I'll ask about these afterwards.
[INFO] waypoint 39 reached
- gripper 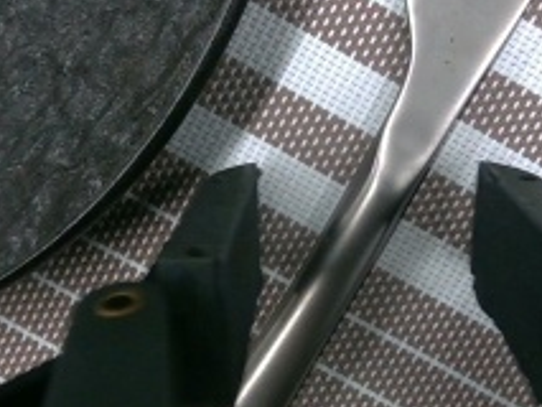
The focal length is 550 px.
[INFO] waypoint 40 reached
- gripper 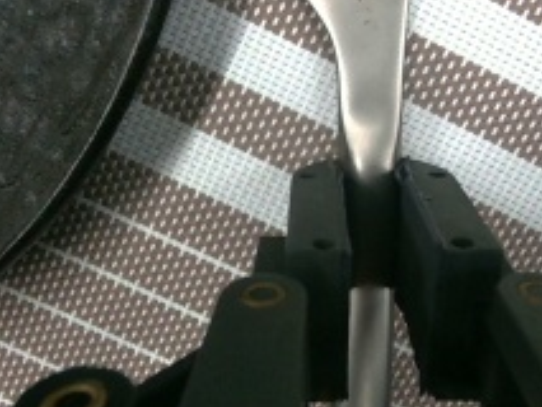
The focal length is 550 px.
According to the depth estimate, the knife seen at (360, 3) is 3 in from the camera.
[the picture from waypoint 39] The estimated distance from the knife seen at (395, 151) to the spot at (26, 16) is 3 in.
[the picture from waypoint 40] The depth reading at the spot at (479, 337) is 3 in.
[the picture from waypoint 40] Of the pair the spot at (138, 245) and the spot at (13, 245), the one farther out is the spot at (138, 245).
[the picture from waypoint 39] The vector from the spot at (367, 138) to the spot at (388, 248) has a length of 1 in.
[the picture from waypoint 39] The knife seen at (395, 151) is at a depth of 4 in.
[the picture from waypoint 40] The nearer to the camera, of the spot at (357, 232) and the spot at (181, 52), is the spot at (357, 232).
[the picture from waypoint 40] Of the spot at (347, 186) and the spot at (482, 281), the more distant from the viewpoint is the spot at (347, 186).
